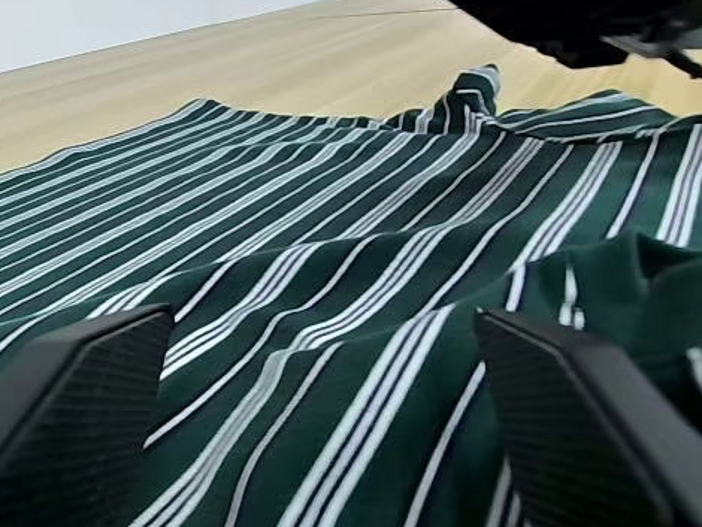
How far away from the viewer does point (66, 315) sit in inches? 6.8 inches
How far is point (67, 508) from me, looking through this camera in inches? 2.3 inches
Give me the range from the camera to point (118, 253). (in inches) 8.5 inches
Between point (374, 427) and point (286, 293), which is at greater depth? Point (286, 293)
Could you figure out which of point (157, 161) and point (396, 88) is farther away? Point (396, 88)
